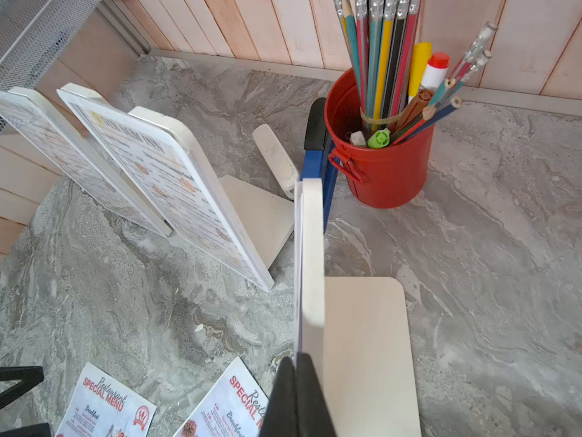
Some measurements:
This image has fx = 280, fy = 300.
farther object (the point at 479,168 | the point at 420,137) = the point at 479,168
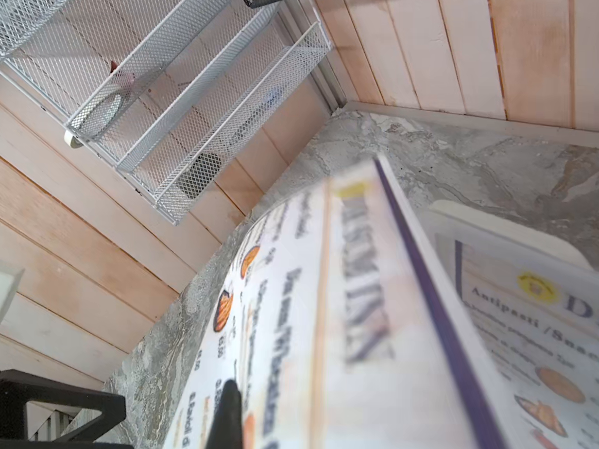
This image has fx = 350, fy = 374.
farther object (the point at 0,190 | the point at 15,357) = the point at 15,357
